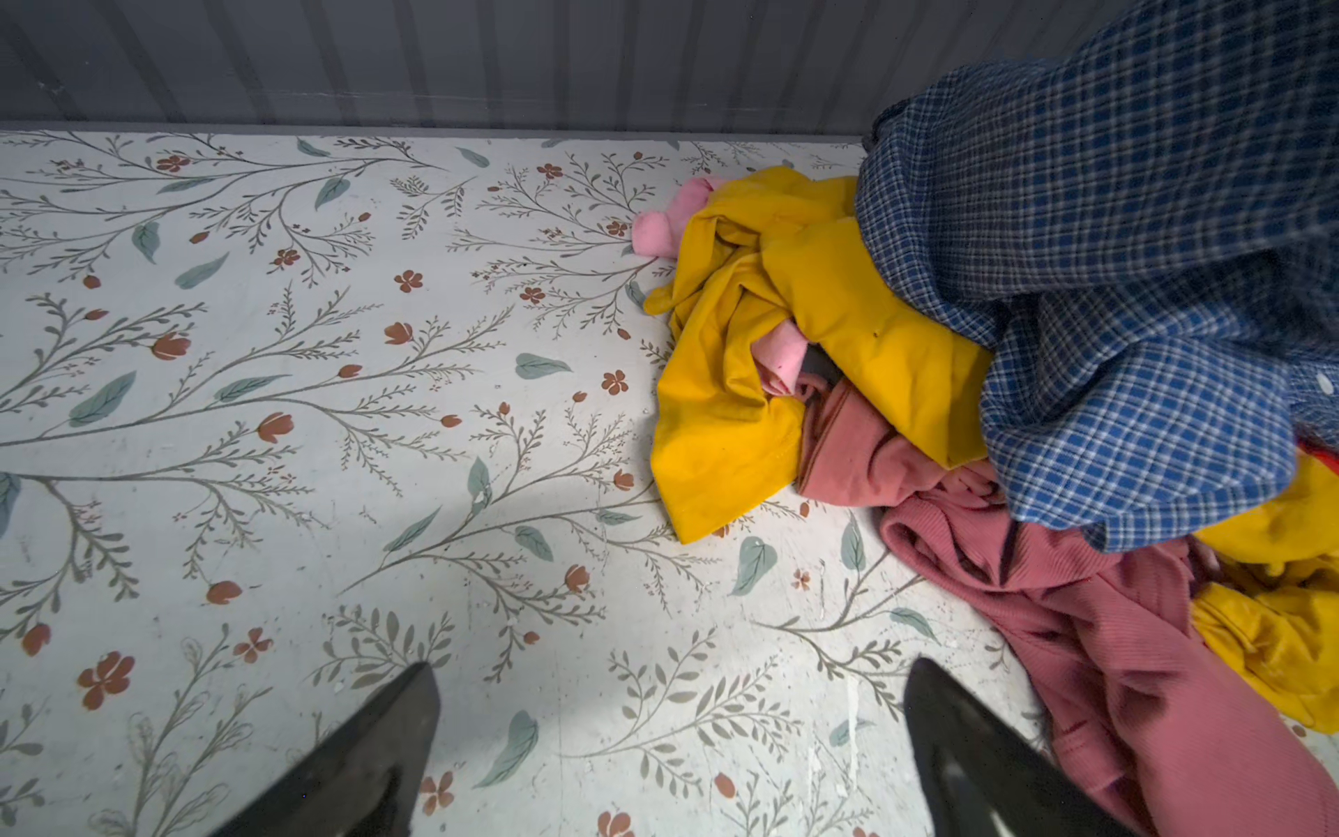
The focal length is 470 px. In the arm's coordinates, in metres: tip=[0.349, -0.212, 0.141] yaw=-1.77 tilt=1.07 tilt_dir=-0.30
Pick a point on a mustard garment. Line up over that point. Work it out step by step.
Mustard garment: at (774, 259)
Where the gripper would land: (612, 727)
Gap right in the image ≈ 0.066 m
Gap up in the image ≈ 0.186 m
Image right, in the arm's axes = (cos(yaw), sin(yaw)) = (cos(-1.77), sin(-1.77)) = (-0.198, -0.980)
Image up, in the arm's axes = (-sin(yaw), cos(yaw)) = (0.980, -0.198)
Move = gap right × image right + gap up × image up = 0.066 × (-0.198, -0.980) + 0.186 × (0.980, -0.198) = (0.169, -0.102) m
Target = tip + move = (0.349, -0.212) + (0.169, -0.102) = (0.518, -0.314) m
Distance to move = √(0.169² + (-0.102)²) = 0.197 m
Lined up to begin with (within 0.02 m)? 0.197 ≥ 0.02, so no
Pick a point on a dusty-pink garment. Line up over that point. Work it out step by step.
Dusty-pink garment: at (1174, 745)
Where the gripper would land: (612, 727)
Gap right in the image ≈ 0.223 m
Gap up in the image ≈ -0.010 m
Image right, in the arm's axes = (cos(yaw), sin(yaw)) = (cos(-1.77), sin(-1.77)) = (-0.198, -0.980)
Image up, in the arm's axes = (-sin(yaw), cos(yaw)) = (0.980, -0.198)
Move = gap right × image right + gap up × image up = 0.223 × (-0.198, -0.980) + (-0.010) × (0.980, -0.198) = (-0.054, -0.217) m
Target = tip + move = (0.349, -0.212) + (-0.054, -0.217) = (0.295, -0.429) m
Distance to move = √((-0.054)² + (-0.217)²) = 0.224 m
Lined up to begin with (within 0.02 m)? 0.224 ≥ 0.02, so no
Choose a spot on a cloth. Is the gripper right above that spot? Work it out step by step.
Cloth: at (778, 350)
Where the gripper would land: (612, 727)
Gap right in the image ≈ 0.078 m
Gap up in the image ≈ 0.162 m
Image right, in the arm's axes = (cos(yaw), sin(yaw)) = (cos(-1.77), sin(-1.77)) = (-0.198, -0.980)
Image up, in the arm's axes = (-sin(yaw), cos(yaw)) = (0.980, -0.198)
Move = gap right × image right + gap up × image up = 0.078 × (-0.198, -0.980) + 0.162 × (0.980, -0.198) = (0.143, -0.109) m
Target = tip + move = (0.349, -0.212) + (0.143, -0.109) = (0.492, -0.321) m
Distance to move = √(0.143² + (-0.109)²) = 0.180 m
Lined up (within 0.02 m)? 0.180 ≥ 0.02, so no
